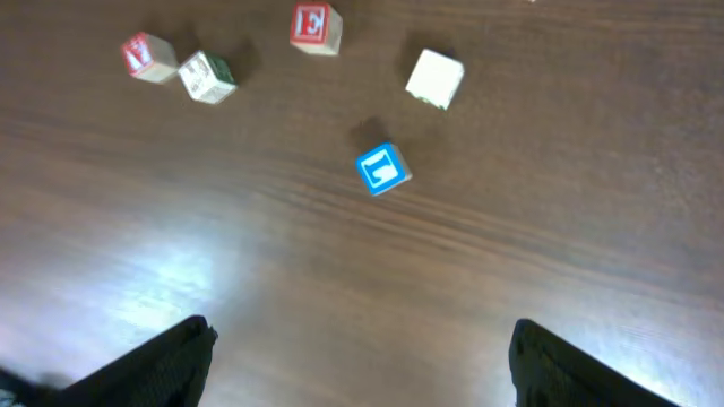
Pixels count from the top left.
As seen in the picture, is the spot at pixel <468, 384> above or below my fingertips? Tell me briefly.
In the picture, the spot at pixel <468, 384> is below the fingertips.
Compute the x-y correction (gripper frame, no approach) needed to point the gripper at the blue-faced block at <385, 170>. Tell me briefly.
It's 1.8 cm right and 2.1 cm down.
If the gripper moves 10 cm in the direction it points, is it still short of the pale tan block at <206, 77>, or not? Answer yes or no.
Yes
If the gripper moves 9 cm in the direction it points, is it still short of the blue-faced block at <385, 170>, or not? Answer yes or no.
Yes
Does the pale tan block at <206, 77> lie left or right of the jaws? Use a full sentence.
The pale tan block at <206, 77> is positioned to the gripper's left.
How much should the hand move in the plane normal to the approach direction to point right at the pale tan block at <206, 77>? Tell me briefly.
Shift 13.2 cm left and 3.9 cm up.
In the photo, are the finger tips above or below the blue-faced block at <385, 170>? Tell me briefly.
The finger tips appear below the blue-faced block at <385, 170> in the photo.
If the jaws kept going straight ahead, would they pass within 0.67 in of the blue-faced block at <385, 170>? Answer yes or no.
No
